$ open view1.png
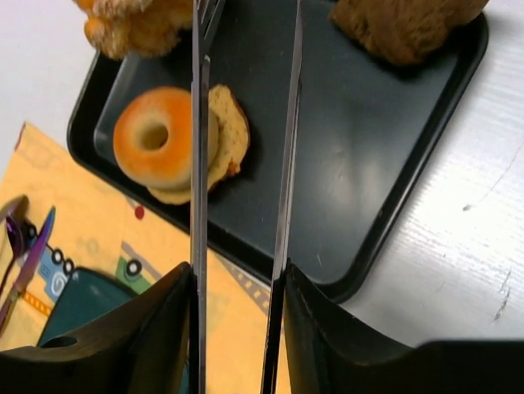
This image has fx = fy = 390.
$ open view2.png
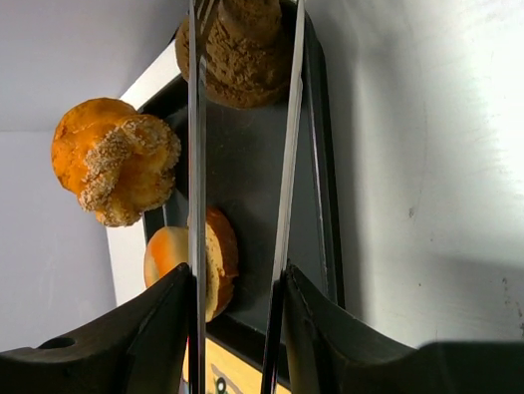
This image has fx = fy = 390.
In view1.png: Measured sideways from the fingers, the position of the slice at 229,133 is 16 mm to the left.
